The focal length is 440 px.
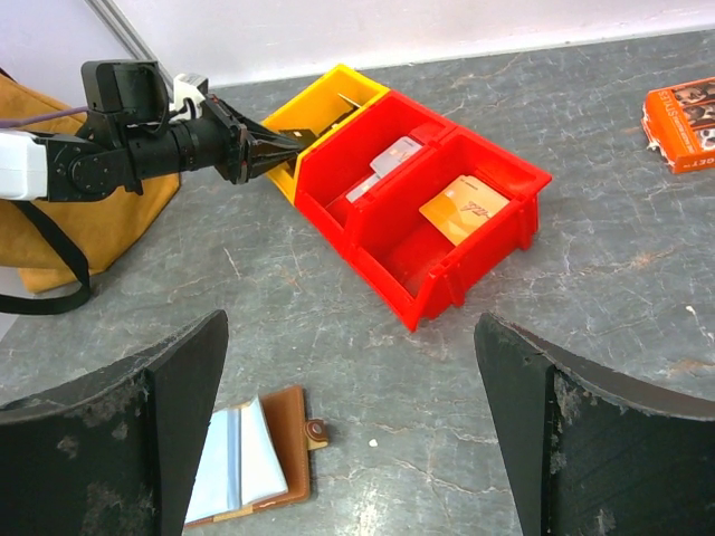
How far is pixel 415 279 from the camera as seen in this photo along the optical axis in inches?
18.16

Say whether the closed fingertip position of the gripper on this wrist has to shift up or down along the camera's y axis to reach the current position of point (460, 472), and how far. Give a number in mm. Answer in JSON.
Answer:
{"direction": "down", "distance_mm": 147}

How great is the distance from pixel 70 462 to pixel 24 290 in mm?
828

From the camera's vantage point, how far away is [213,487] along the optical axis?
1.335 feet

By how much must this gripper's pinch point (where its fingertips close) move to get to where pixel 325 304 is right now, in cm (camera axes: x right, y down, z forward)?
(-3.1, 2.1, 34.0)

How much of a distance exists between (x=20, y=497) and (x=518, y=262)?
0.430 meters

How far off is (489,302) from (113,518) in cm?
38.4

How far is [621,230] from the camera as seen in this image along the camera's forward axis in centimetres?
41.4

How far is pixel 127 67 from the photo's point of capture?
1.371 feet

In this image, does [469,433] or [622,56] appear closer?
[469,433]

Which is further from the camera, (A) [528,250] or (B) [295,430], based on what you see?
(A) [528,250]

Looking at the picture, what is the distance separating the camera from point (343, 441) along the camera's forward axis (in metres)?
0.398

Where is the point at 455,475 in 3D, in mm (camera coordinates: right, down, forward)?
(81, 166, 352)

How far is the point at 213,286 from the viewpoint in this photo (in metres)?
0.569

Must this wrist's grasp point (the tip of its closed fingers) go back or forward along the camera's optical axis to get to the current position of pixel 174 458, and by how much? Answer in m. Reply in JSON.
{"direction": "back", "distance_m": 0.043}

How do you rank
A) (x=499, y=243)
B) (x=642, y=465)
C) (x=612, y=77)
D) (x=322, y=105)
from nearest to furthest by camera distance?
(x=642, y=465), (x=499, y=243), (x=612, y=77), (x=322, y=105)

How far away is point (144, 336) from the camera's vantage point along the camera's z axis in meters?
0.564

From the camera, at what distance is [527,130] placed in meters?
0.524

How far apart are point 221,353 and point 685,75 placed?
589mm

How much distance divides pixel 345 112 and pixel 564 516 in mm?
617

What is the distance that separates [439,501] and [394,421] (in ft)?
0.244

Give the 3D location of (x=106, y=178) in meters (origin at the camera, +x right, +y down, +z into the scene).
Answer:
(-0.244, -0.090, 0.426)

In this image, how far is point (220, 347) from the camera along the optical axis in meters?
0.143

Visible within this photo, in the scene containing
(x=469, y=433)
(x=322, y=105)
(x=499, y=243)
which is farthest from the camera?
(x=322, y=105)

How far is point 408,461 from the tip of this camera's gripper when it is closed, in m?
0.268

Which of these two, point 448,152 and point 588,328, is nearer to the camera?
point 588,328

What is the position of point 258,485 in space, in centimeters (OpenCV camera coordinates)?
(-8.7, 19.3, 38.9)
